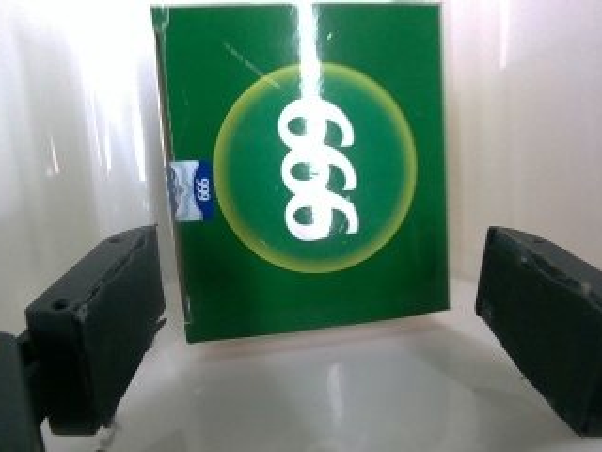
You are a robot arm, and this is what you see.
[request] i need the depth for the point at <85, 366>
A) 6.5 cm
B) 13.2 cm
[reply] A)
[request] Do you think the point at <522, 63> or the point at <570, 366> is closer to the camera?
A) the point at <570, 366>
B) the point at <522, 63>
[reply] A)
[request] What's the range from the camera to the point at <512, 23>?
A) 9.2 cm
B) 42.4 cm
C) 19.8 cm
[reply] C)
